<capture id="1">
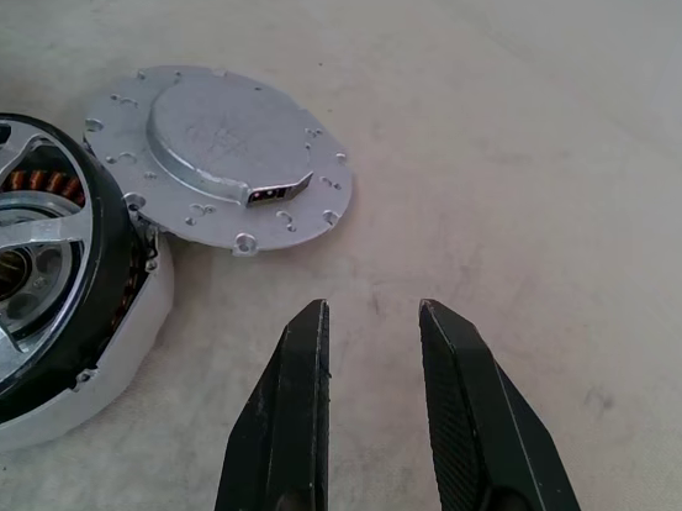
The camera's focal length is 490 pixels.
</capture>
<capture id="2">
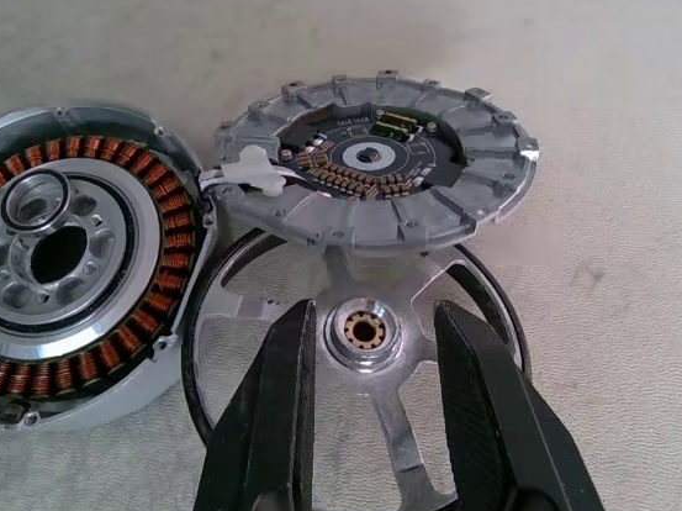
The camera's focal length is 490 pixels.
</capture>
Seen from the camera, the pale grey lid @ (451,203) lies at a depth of 121mm.
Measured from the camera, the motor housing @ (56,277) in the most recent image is 130mm away.
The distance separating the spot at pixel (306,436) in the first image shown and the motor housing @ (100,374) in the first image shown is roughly 79mm.
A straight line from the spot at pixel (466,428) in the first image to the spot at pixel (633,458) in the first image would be 121mm long.
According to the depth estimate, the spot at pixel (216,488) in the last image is 60mm from the camera.
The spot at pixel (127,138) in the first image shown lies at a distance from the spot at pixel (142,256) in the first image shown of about 41mm.
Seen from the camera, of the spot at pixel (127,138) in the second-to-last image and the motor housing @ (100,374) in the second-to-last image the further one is the spot at pixel (127,138) in the second-to-last image.
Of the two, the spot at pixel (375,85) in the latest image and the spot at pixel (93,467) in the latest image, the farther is the spot at pixel (375,85) in the latest image.
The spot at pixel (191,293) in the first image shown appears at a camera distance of 162mm.
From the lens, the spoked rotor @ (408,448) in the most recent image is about 106mm away.
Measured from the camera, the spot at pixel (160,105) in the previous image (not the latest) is 155mm away.
